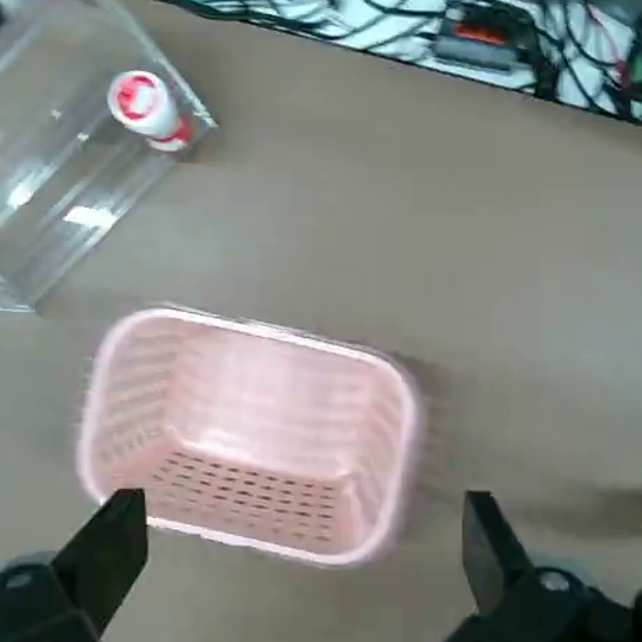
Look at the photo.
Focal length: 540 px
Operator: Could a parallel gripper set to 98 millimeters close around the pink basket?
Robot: no
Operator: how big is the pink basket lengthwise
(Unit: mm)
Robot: It's about 290 millimeters long.
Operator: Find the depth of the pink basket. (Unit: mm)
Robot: About 644 millimeters.
